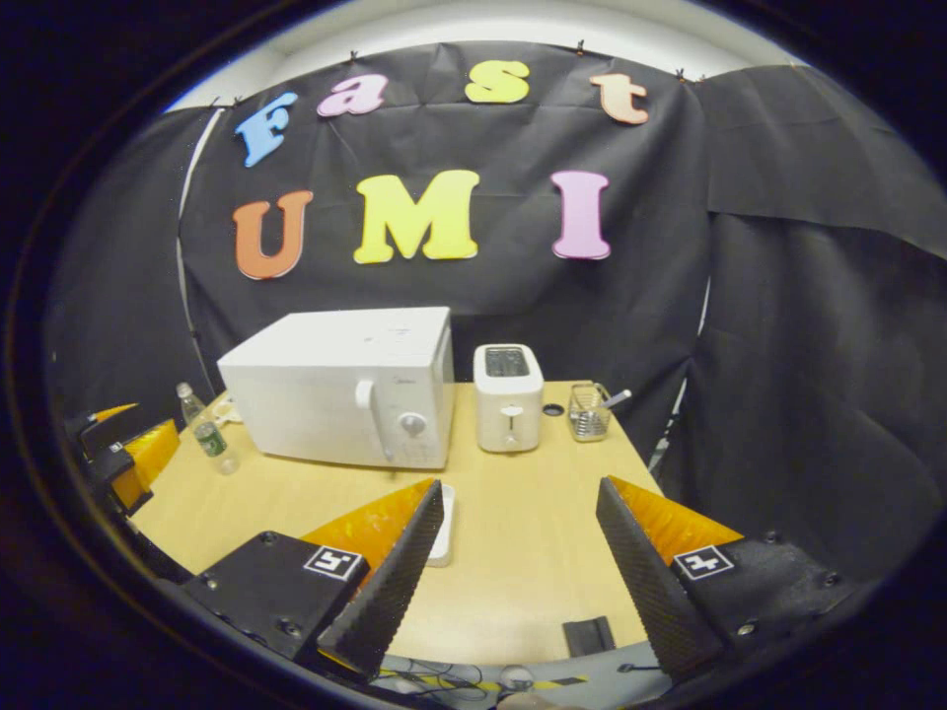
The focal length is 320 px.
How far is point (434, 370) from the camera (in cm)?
46.3
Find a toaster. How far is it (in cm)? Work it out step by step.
Position in the image: (508, 395)
Opposite edges: (476, 398), (541, 398)
Span in pixels = 541 - 476 = 65 px
Physical span: about 11.3 cm
Distance from the camera = focal length * physical span / span in pixels = 320 * 11.3 / 65 = 55.6 cm
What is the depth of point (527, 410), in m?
0.56
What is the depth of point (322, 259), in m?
0.77
